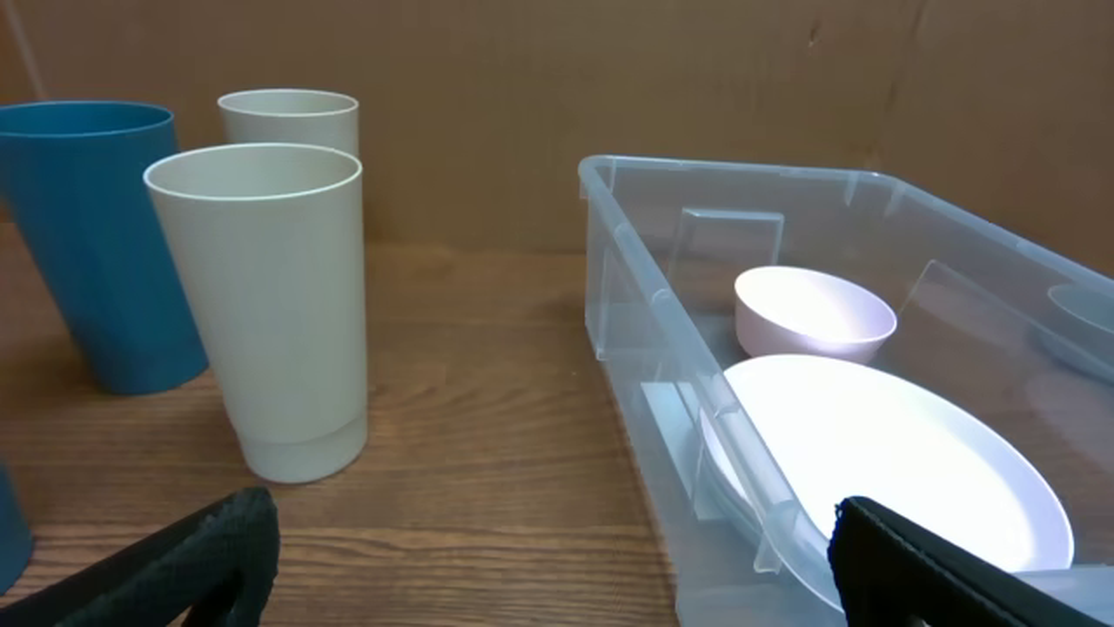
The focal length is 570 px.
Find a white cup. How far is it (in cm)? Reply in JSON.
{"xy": [256, 201], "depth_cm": 22.2}
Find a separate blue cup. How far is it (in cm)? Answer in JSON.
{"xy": [79, 147], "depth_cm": 27.8}
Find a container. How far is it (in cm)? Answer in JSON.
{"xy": [693, 220], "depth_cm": 46.9}
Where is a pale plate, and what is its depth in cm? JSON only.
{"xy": [864, 436], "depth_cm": 35.1}
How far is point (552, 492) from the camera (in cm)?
32.1
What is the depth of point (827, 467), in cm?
32.8
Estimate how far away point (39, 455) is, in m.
0.311
